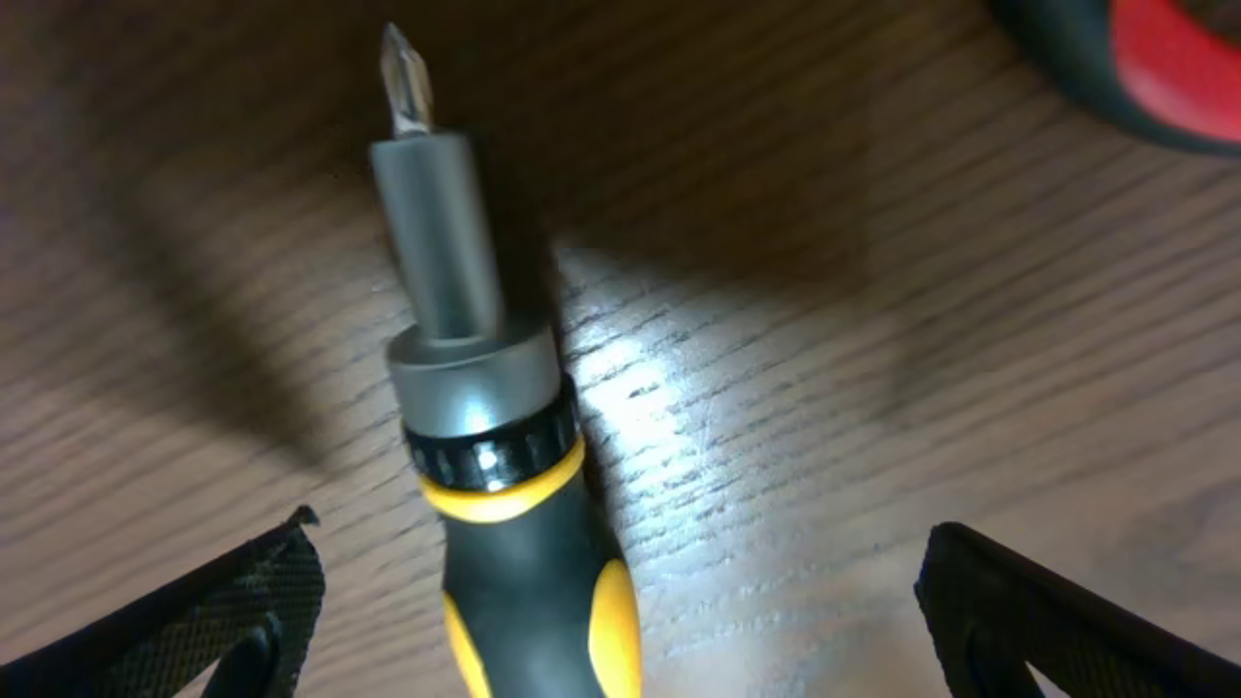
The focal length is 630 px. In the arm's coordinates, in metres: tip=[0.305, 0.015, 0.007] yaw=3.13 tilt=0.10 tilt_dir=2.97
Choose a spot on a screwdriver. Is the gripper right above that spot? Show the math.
Screwdriver: at (540, 607)
Spot straight below the gripper: (613, 577)
Error right in the picture ≈ -0.011 m
Error up in the picture ≈ 0.002 m
Picture right, in the arm's axes = (cos(yaw), sin(yaw)) = (cos(3.13), sin(3.13)) = (-1.000, 0.012)
Picture up, in the arm's axes = (-sin(yaw), cos(yaw)) = (-0.012, -1.000)
Move = error right × picture right + error up × picture up = -0.011 × (-1.000, 0.012) + 0.002 × (-0.012, -1.000) = (0.011, -0.002) m
New position = tip + move = (0.305, 0.015) + (0.011, -0.002) = (0.316, 0.013) m
Distance to move = √(0.011² + (-0.002)²) = 0.011 m
Lined up (within 0.02 m)? 0.011 < 0.02, so yes
